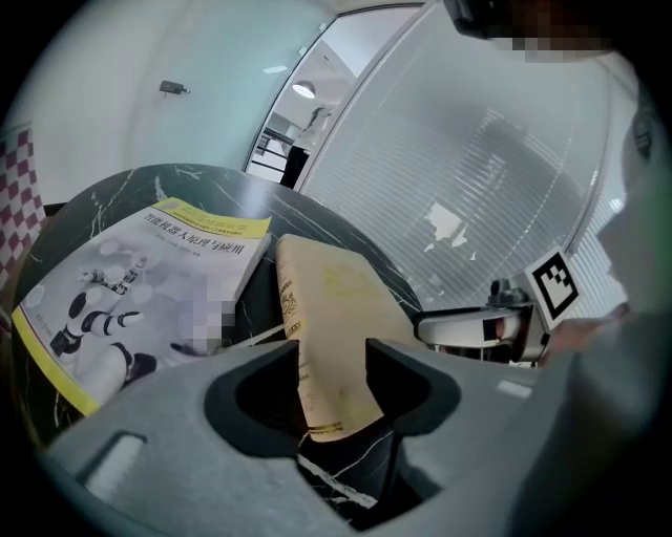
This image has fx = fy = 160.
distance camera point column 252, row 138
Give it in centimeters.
Around 110.1cm.
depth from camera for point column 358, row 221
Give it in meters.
Around 0.669m.
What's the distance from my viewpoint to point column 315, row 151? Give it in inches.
Around 28.4in.
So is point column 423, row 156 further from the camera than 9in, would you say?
Yes.
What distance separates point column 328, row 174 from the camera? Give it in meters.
Around 0.727m.
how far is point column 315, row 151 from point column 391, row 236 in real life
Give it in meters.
Around 0.593m.
